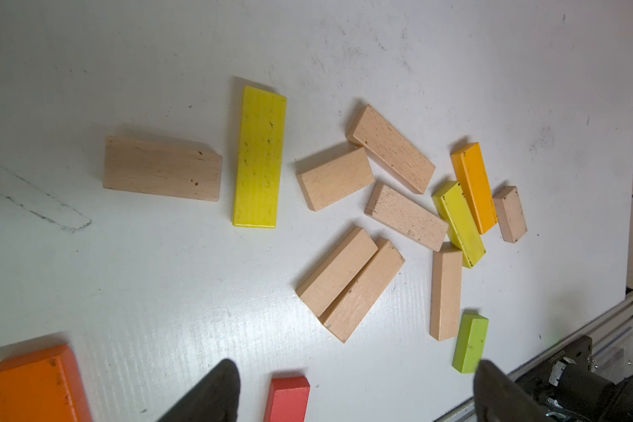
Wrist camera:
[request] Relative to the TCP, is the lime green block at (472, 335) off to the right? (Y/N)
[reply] Y
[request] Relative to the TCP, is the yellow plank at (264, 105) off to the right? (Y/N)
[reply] N
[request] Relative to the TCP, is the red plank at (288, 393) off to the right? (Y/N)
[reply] N
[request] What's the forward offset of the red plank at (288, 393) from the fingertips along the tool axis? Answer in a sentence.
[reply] The approach-axis offset between the TCP and the red plank at (288, 393) is 7.2 centimeters.
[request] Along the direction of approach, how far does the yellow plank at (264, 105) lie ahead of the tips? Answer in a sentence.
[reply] Looking down the gripper's axis, the fingertips are behind the yellow plank at (264, 105) by 13.7 centimeters.
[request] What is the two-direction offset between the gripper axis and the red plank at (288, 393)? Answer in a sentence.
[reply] The in-plane displacement from the gripper axis to the red plank at (288, 393) amounts to 5.3 centimeters to the left and 12.3 centimeters down.
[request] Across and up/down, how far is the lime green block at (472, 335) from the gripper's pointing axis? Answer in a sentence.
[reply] To center the lime green block at (472, 335) on the tool axis, the gripper moves 13.0 centimeters to the right and 16.2 centimeters down.
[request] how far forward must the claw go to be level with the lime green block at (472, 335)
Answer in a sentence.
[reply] Projected onto the approach axis, the distance from the fingertips to the lime green block at (472, 335) comes to 15.8 centimeters.
